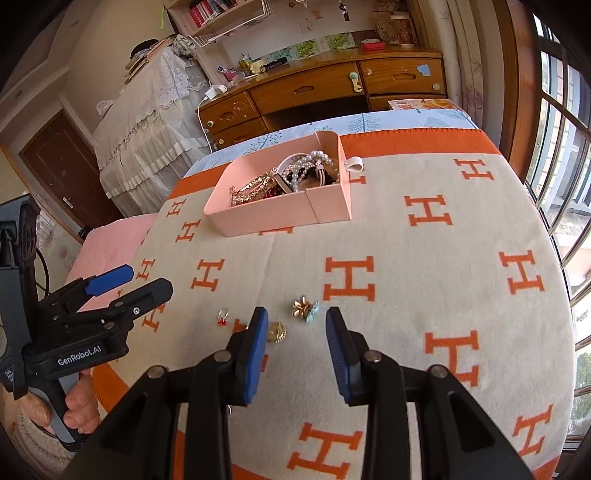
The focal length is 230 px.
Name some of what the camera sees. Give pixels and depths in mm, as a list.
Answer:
- flower brooch (305, 308): 183 mm

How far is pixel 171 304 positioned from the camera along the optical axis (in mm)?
263

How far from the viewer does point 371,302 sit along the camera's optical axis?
0.177 m

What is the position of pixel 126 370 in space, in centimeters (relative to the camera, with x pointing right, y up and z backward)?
(-24.8, -16.9, -22.8)

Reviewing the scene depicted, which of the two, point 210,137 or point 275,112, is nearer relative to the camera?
point 275,112

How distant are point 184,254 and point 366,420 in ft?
1.025

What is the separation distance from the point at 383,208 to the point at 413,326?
13.0 centimetres

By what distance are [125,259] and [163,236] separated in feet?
1.708

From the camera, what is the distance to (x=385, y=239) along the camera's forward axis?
0.674 ft

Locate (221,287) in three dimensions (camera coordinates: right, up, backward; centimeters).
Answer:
(-8.6, -3.8, -24.7)

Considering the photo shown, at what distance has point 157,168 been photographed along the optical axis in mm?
1221

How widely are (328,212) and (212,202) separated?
15.8cm

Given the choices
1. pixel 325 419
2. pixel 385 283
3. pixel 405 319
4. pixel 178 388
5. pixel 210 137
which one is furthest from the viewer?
pixel 210 137

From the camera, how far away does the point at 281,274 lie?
0.227 metres

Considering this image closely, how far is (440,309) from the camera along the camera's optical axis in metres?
0.150

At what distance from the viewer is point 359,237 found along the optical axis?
21.7 centimetres

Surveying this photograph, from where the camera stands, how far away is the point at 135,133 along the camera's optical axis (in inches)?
42.57

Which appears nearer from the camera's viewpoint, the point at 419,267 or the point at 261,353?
the point at 261,353
